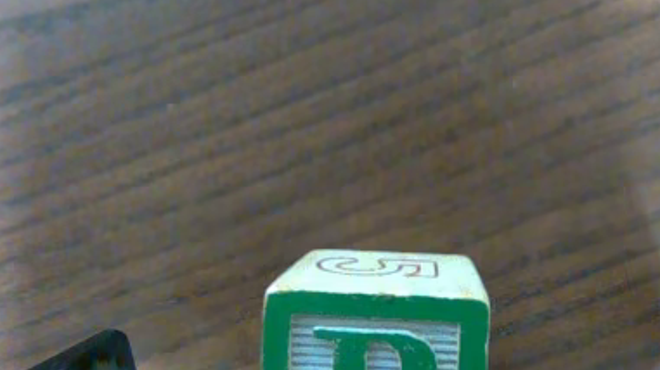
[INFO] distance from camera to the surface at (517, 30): 9.8cm
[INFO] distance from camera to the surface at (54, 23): 11.2cm
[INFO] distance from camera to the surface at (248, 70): 10.7cm
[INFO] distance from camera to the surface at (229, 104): 10.8cm
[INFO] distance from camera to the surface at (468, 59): 10.0cm
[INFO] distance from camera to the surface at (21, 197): 11.5cm
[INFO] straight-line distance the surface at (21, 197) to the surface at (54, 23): 3.4cm
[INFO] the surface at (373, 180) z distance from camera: 10.4cm
